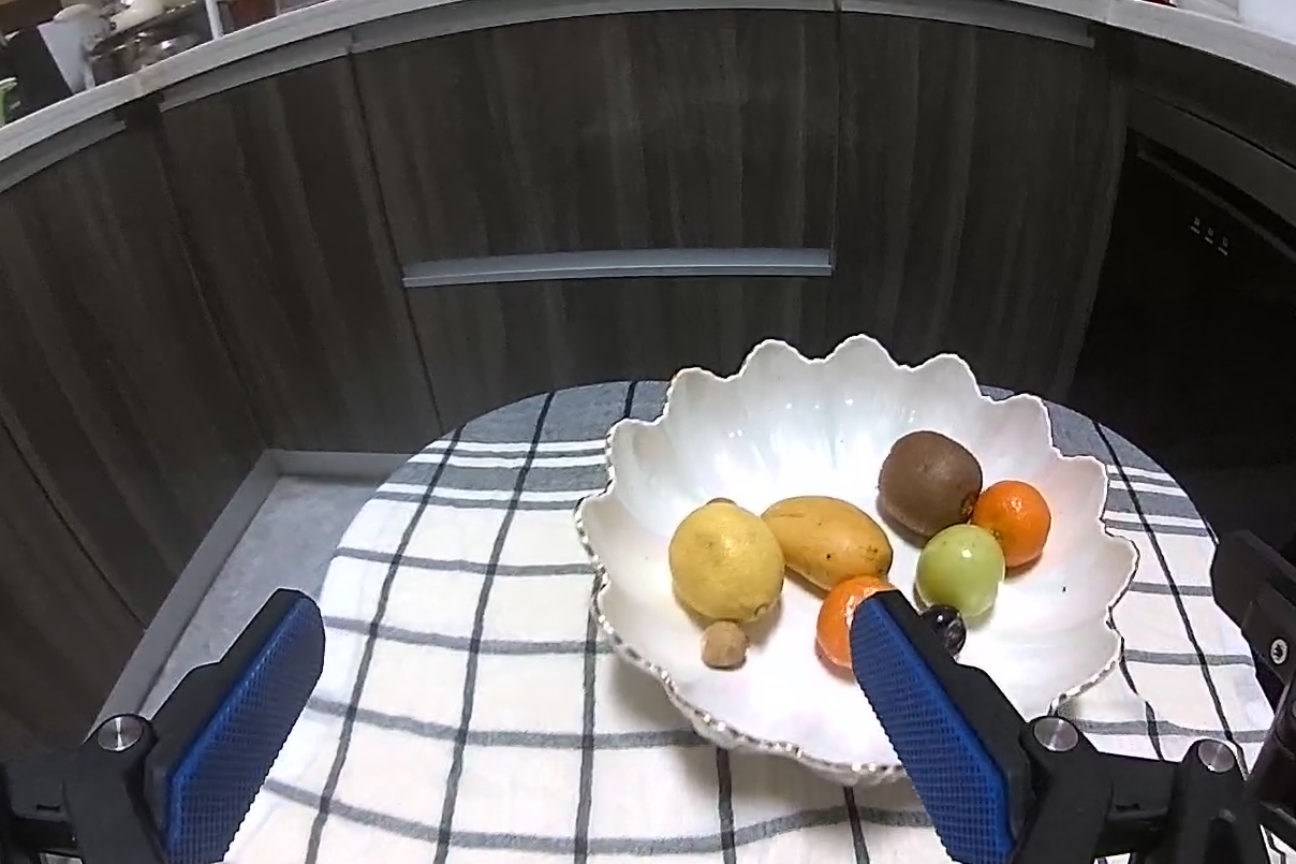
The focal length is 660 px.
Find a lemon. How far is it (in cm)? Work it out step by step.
Position in the image: (724, 559)
Opposite edges: (721, 499), (731, 622)
Size in pixels = sqrt((731 - 721)**2 + (622 - 499)**2) = 123 px
Actual size ~ 6.0 cm
Depth = focal length * actual size / size in pixels = 660 * 6.0 / 123 = 32.2 cm
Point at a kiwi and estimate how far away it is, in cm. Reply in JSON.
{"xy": [928, 484], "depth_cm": 32.5}
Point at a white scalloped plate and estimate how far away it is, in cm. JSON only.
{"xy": [821, 423], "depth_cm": 40.7}
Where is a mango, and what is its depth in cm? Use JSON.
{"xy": [828, 538], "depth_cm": 31.5}
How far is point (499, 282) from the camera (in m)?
0.90
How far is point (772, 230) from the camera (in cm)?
79.9
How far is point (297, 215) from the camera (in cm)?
87.0
